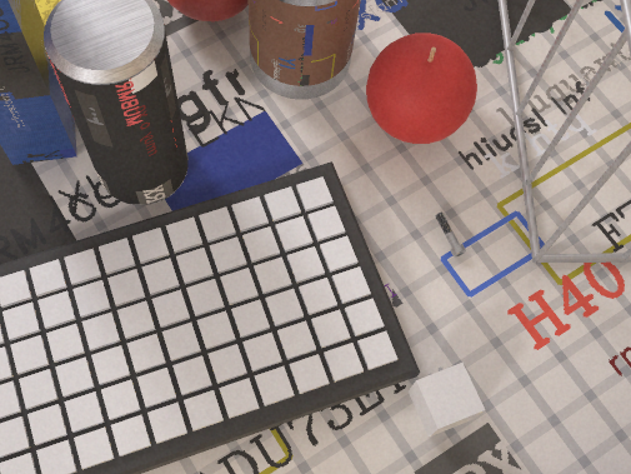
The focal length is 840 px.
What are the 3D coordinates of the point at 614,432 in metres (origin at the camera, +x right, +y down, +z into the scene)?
(0.156, 0.102, 0.447)

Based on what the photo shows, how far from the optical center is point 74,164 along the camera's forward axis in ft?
1.60

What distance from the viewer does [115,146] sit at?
41.3 centimetres

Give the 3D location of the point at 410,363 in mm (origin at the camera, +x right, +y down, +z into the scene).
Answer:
(49, 66, 440)

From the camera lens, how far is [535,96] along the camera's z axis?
523 millimetres

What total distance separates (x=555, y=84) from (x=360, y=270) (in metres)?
0.18

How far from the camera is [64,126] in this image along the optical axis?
45.9cm

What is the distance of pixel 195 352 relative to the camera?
1.422ft

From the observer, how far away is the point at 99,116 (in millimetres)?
387

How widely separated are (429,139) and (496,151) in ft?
0.17

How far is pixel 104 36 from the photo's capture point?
365 millimetres

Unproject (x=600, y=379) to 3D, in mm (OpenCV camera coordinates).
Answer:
(152, 76, 457)

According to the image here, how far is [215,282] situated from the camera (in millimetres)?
448

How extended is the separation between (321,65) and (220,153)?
78 millimetres

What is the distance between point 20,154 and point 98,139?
3.59 inches

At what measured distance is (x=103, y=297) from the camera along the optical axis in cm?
44.1
